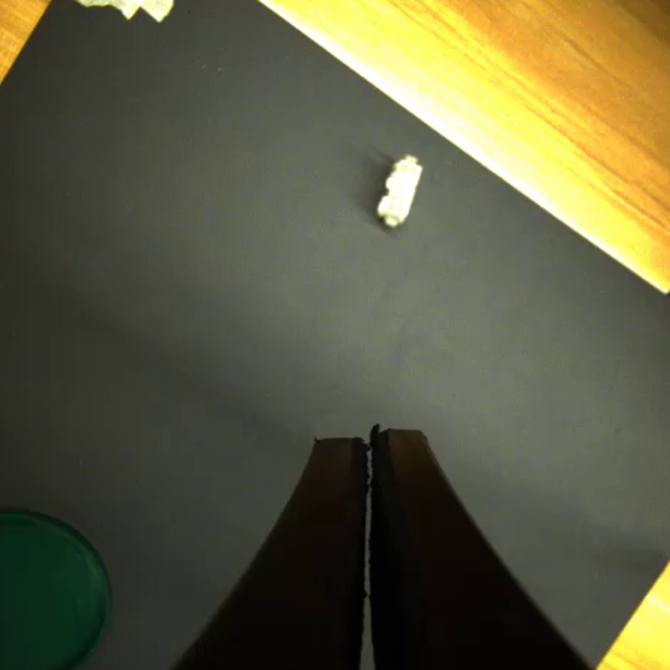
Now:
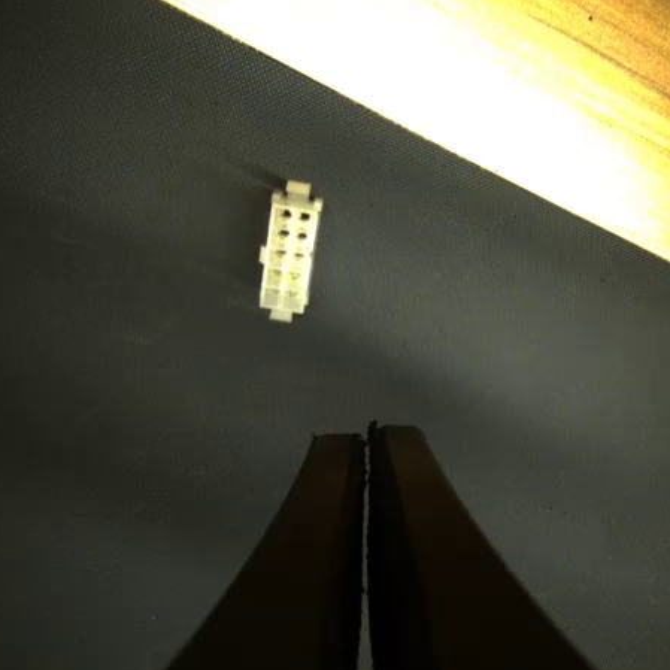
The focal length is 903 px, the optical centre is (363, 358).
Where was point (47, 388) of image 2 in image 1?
[248, 246]
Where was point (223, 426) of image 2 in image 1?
[339, 286]
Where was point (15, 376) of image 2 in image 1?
[233, 235]
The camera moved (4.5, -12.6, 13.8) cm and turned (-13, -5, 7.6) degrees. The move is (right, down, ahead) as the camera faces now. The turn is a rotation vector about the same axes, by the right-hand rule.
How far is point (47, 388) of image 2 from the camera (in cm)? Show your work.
In image 1: (248, 246)
Lens distortion: small
Without the rotation = (248, 246) rotated by (13, 5, -7.6) degrees = (295, 43)
Shift in y = 43 − 388 = -345 px
Pixels from centre = 43 − 358 = -315 px
Depth = (focal length × move down − pixels from centre × move ahead) ÷ shift = (903 × (-12.6) − (-315) × 13.8) ÷ (-345) = (-11377.8 − (-4347)) ÷ (-345) = -7030.8 ÷ (-345) = 20.4 cm
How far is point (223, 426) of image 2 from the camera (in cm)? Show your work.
In image 1: (339, 286)
Lens distortion: small
Without the rotation = (339, 286) rotated by (13, 5, -7.6) degrees = (395, 71)
Shift in y = 71 − 426 = -355 px
Pixels from centre = 71 − 358 = -287 px
Depth = (focal length × move down − pixels from centre × move ahead) ÷ shift = (903 × (-12.6) − (-287) × 13.8) ÷ (-355) = (-11377.8 − (-3960.6)) ÷ (-355) = -7417.2 ÷ (-355) = 20.9 cm
